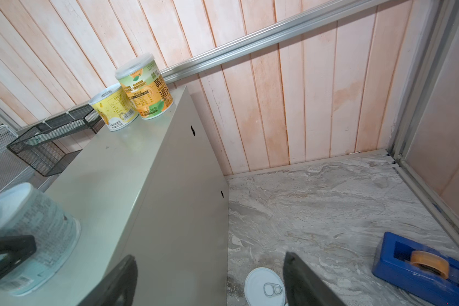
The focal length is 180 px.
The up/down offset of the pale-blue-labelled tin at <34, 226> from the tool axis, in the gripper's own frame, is 3 cm down.
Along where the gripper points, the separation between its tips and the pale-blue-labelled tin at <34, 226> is 6 cm.
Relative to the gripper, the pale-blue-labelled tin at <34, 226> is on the left.
